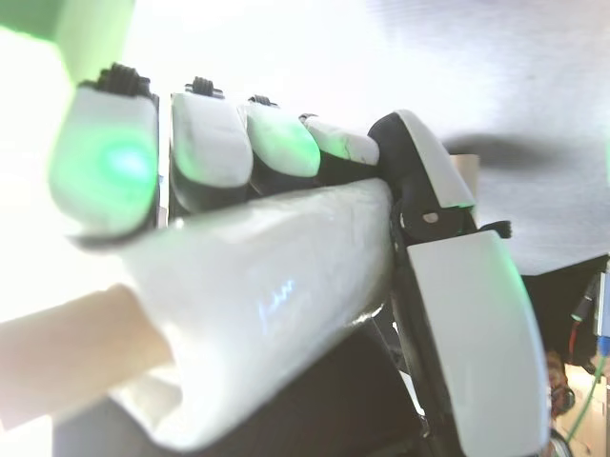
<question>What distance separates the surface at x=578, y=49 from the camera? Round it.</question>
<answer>0.11 meters</answer>
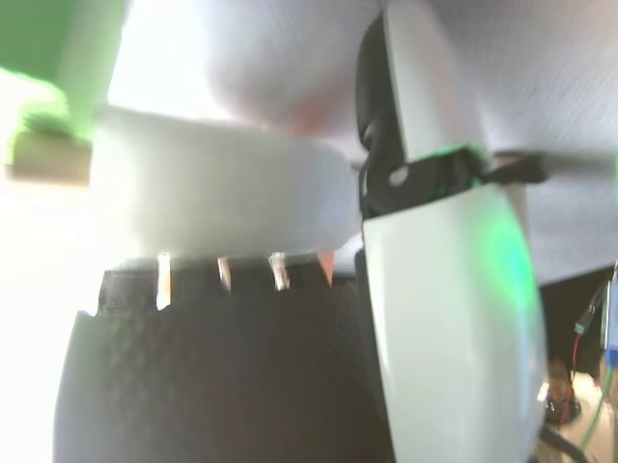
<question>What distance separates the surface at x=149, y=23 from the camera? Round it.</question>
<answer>0.11 meters</answer>
